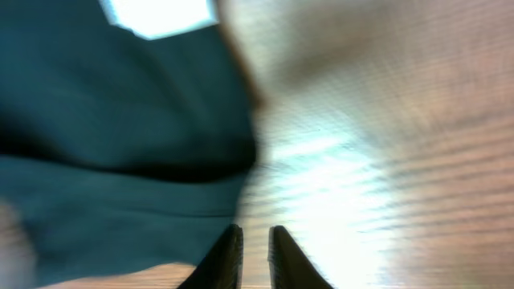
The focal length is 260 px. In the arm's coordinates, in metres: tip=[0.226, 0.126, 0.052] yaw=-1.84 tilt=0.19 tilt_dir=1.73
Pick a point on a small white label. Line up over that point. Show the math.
Small white label: pixel (157, 19)
Going straight down, the gripper lands at: (273, 151)
Gap right in the picture ≈ -0.056 m
Gap up in the picture ≈ 0.069 m
Picture right, in the arm's axes = (cos(yaw), sin(yaw)) = (cos(-1.84), sin(-1.84)) = (-0.266, -0.964)
Picture up, in the arm's axes = (-sin(yaw), cos(yaw)) = (0.964, -0.266)
Move = gap right × picture right + gap up × picture up = -0.056 × (-0.266, -0.964) + 0.069 × (0.964, -0.266) = (0.081, 0.036) m
Goal = tip + move = (0.226, 0.126) + (0.081, 0.036) = (0.307, 0.162) m
Length of the move = √(0.081² + 0.036²) = 0.089 m
Lined up before the move (within 0.02 m)? 0.089 ≥ 0.02, so no
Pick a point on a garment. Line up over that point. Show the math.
Garment: pixel (127, 145)
Going straight down, the gripper lands at: (273, 151)
Gap right in the picture ≈ -0.086 m
Gap up in the picture ≈ 0.001 m
Picture right, in the arm's axes = (cos(yaw), sin(yaw)) = (cos(-1.84), sin(-1.84)) = (-0.266, -0.964)
Picture up, in the arm's axes = (-sin(yaw), cos(yaw)) = (0.964, -0.266)
Move = gap right × picture right + gap up × picture up = -0.086 × (-0.266, -0.964) + 0.001 × (0.964, -0.266) = (0.024, 0.083) m
Goal = tip + move = (0.226, 0.126) + (0.024, 0.083) = (0.250, 0.209) m
Length of the move = √(0.024² + 0.083²) = 0.086 m
Lined up before the move (within 0.02 m)? 0.086 ≥ 0.02, so no
